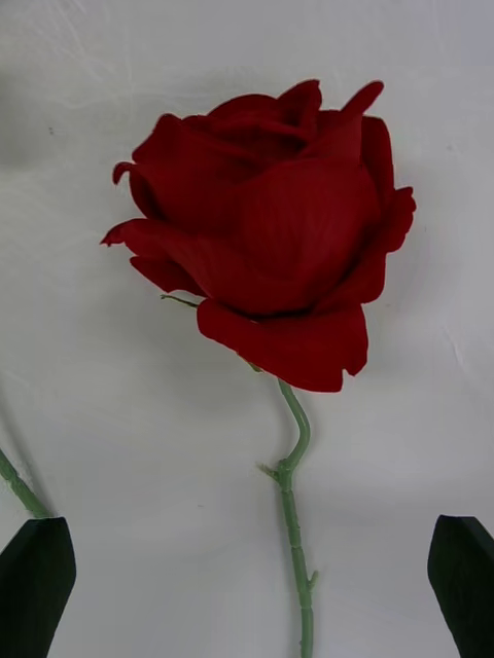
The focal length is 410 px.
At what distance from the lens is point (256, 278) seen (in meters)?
0.106

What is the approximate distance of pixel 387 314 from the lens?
160mm

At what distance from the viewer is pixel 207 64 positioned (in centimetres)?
14.2

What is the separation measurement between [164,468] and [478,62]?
199 millimetres

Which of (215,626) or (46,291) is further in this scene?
(215,626)

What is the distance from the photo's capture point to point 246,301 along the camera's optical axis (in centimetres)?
11.2

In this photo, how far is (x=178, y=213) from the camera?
4.32 inches

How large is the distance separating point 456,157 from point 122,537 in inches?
8.63

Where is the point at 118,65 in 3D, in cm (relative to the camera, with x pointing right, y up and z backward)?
(-4.4, 9.6, -14.4)

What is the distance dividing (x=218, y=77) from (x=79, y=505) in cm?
19.5

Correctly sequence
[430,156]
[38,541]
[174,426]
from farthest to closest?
[174,426], [430,156], [38,541]

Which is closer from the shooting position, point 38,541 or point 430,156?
point 38,541

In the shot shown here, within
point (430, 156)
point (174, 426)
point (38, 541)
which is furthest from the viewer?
point (174, 426)

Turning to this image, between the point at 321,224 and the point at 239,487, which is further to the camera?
the point at 239,487

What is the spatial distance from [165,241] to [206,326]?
0.026 m

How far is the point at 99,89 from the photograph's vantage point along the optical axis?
14.7cm

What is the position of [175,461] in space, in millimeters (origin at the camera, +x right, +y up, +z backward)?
(-30, -60, -184)

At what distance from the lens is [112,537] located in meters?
0.198

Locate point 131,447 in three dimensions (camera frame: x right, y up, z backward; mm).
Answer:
(-50, -54, -184)

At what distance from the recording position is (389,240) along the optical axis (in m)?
0.115

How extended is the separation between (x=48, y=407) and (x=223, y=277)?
0.121 m

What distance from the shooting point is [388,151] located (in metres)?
0.131

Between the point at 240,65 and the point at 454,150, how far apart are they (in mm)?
82
